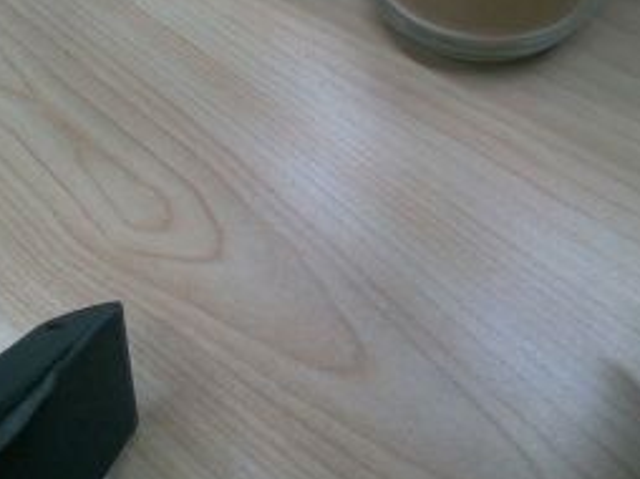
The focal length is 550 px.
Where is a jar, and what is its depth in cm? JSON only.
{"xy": [477, 18], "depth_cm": 16.3}
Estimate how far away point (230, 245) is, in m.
0.142
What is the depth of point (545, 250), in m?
0.141
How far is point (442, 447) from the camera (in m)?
0.119
